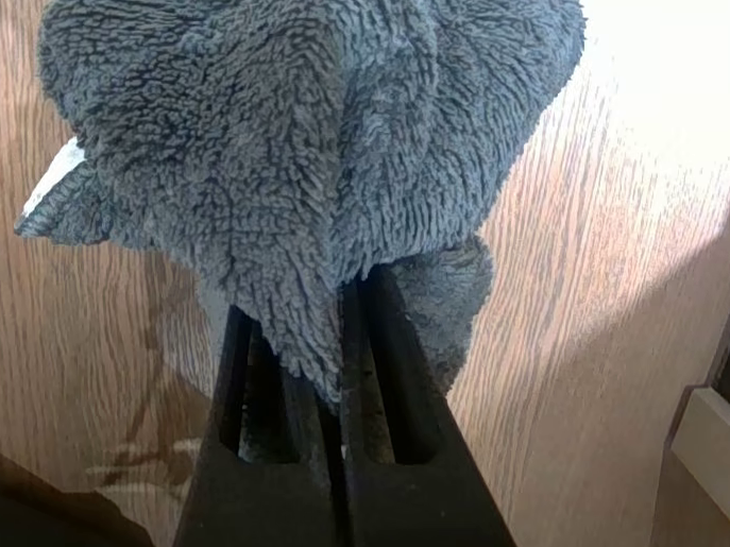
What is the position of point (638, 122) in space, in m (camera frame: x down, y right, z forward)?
(-0.105, 0.187, 0.516)

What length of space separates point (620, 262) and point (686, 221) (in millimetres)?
58

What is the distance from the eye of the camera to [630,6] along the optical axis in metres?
0.477

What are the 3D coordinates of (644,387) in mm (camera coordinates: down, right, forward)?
(98, 234, 631)

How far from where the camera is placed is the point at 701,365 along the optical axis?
0.642 metres

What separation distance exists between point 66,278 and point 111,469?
180 mm

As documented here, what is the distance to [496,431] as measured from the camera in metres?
0.616

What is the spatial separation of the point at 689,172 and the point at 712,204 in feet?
0.128

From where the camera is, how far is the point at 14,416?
52.0 cm

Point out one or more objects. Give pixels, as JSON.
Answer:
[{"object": "dark grey fluffy cloth", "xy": [306, 90]}]

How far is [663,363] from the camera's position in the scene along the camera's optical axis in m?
0.626

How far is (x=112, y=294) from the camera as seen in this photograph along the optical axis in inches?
19.26

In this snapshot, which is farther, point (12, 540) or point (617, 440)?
point (617, 440)

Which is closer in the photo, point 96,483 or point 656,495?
point 96,483

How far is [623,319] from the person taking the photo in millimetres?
592

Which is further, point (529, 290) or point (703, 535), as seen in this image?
point (703, 535)

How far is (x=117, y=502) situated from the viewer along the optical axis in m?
0.570

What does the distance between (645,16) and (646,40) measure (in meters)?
0.016
